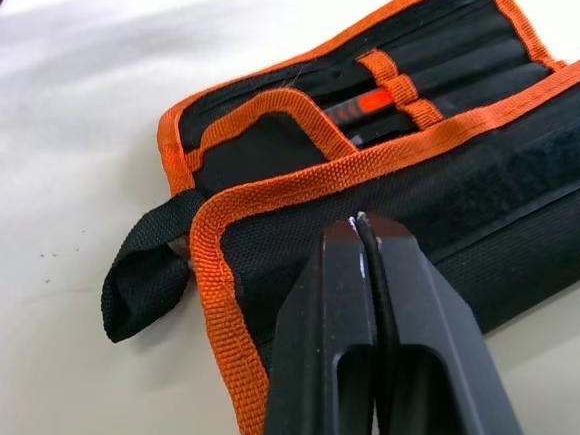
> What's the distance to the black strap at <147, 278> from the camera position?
about 12.2 centimeters
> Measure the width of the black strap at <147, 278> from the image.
about 2.4 centimeters
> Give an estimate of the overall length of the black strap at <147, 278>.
about 5.5 centimeters
